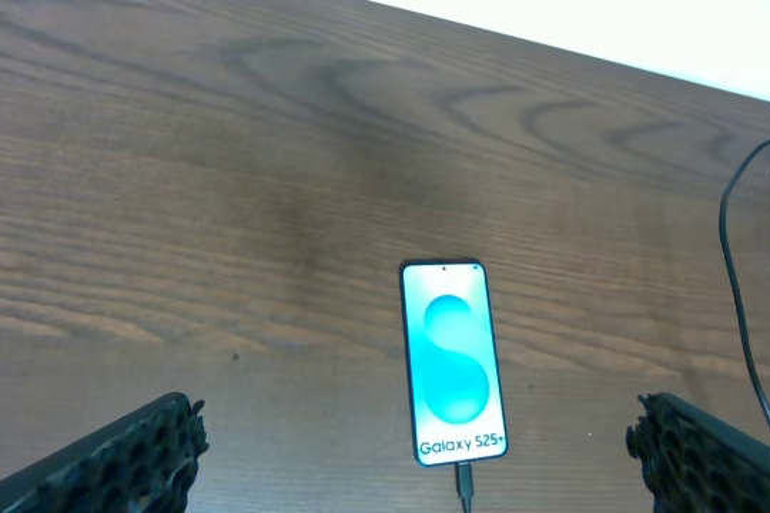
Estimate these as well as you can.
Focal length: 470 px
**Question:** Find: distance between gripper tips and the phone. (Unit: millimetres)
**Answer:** about 282mm

